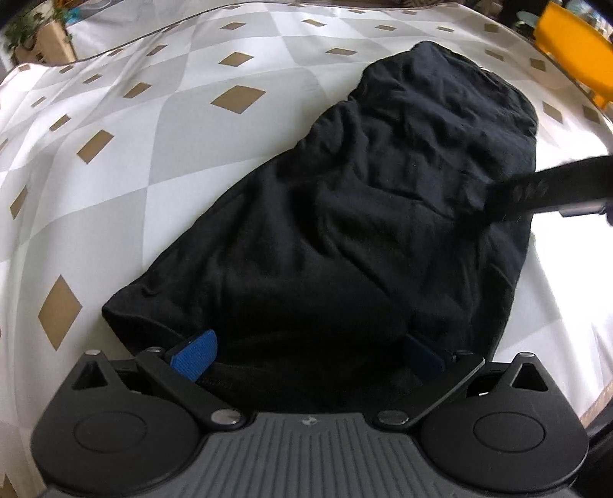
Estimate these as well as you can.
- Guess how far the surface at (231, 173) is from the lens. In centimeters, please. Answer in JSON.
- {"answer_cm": 20.5}
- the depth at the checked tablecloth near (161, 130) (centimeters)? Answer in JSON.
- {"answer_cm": 22.9}
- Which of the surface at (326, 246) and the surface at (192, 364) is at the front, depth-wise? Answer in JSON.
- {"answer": "surface at (192, 364)"}
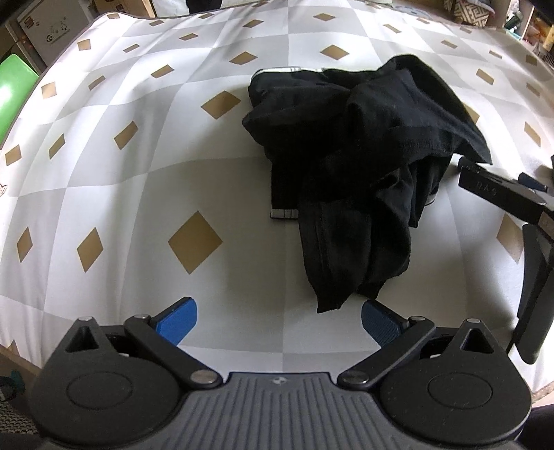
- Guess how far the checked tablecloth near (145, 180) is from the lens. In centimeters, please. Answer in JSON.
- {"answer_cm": 26.8}
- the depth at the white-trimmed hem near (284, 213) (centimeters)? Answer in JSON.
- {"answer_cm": 22.0}
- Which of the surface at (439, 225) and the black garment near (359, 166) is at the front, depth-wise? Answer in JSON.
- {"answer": "black garment near (359, 166)"}
